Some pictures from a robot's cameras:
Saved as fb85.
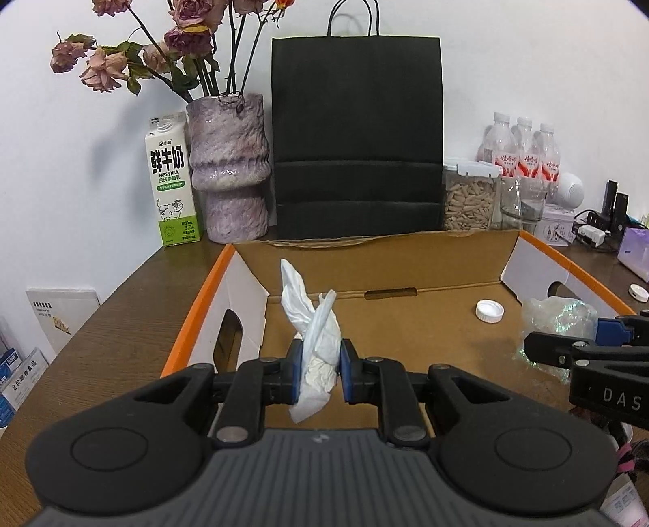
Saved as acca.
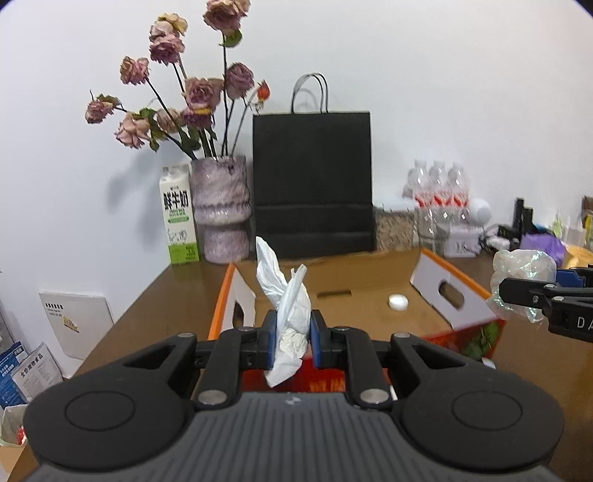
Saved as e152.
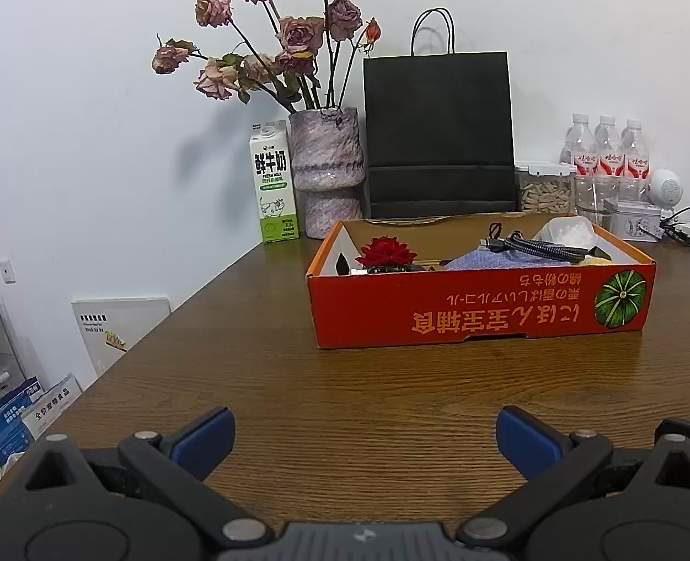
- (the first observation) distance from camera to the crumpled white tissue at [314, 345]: 13.3 centimeters
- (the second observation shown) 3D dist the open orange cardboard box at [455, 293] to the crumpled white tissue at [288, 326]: 32.3 centimeters
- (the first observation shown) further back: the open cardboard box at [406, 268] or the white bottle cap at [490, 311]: the open cardboard box
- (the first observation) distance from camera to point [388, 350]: 24.9 centimeters
